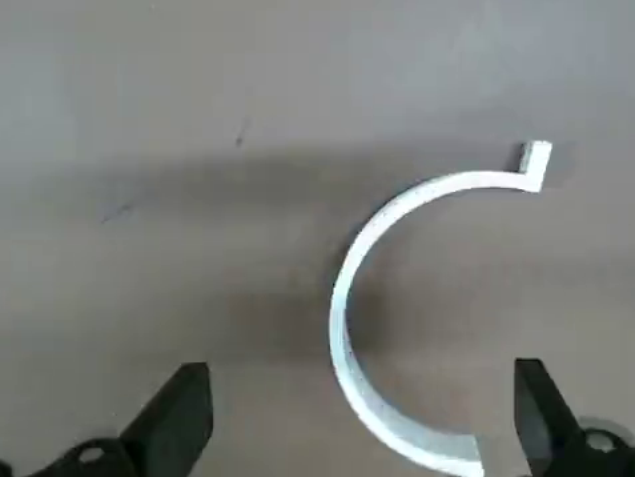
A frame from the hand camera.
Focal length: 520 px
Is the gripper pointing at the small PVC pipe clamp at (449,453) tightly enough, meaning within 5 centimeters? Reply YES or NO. NO
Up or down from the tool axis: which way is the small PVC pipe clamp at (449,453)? Go down.
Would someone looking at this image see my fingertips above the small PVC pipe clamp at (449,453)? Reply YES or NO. YES.
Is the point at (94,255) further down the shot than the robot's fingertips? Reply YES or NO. NO.
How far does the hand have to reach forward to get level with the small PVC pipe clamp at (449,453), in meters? I'd say 0.110 meters.
